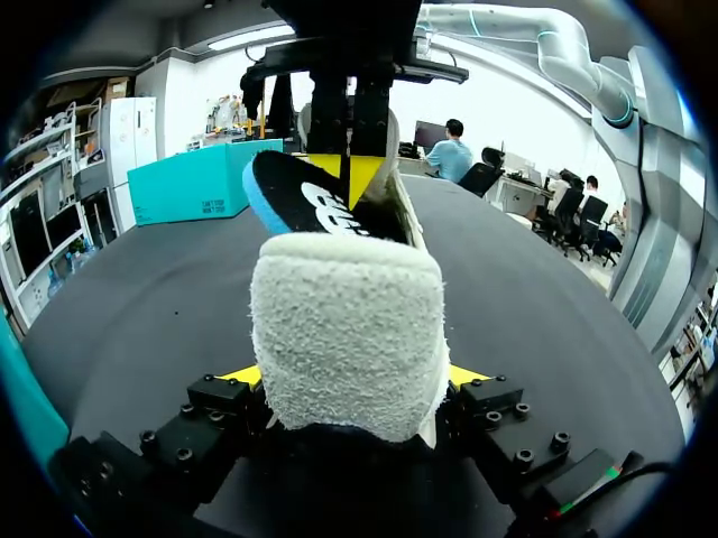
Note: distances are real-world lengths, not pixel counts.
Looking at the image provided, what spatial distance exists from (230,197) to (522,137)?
404.4 cm

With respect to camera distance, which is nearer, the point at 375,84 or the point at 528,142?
the point at 375,84

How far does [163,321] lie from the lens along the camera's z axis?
6.32 inches

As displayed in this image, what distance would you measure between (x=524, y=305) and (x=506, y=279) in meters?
0.052

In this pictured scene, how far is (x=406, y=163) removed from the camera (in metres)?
2.417

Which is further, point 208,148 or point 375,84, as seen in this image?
point 208,148

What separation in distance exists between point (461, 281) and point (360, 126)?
197 mm

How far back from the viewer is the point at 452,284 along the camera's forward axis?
242 millimetres

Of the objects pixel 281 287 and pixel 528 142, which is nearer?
pixel 281 287

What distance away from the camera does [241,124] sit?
2.498 metres

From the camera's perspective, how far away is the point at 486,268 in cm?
27.8

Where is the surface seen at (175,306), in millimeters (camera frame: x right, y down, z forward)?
(-176, 31, 179)

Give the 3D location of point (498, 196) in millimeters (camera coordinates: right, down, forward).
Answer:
(1830, -1011, 2546)

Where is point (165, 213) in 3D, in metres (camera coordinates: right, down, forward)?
(-0.402, -0.129, 0.365)

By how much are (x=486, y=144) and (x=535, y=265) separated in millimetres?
3375

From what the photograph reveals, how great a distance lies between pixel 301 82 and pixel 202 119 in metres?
1.569

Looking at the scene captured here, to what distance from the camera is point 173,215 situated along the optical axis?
1.215 feet

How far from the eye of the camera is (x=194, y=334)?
0.156m

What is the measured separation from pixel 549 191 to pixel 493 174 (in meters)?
1.876

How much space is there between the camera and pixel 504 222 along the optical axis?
478 millimetres

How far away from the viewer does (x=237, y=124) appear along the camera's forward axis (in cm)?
249.3

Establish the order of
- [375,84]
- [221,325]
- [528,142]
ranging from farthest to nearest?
[528,142]
[221,325]
[375,84]

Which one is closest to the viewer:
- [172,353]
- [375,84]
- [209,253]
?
[375,84]
